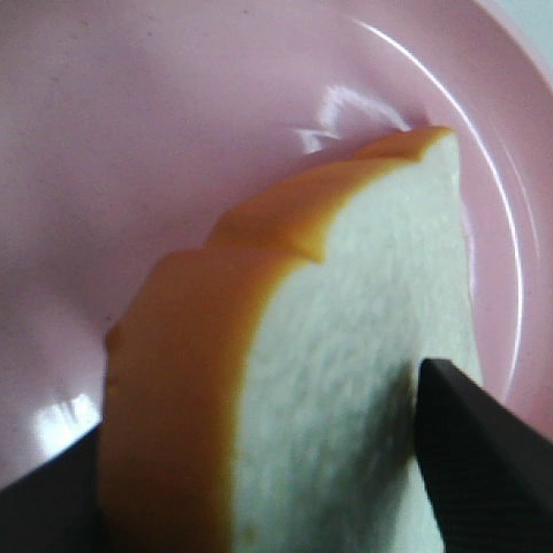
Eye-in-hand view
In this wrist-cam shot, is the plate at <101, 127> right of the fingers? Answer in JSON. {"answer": false}
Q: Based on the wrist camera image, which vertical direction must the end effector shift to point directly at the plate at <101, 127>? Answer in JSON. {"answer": "up"}
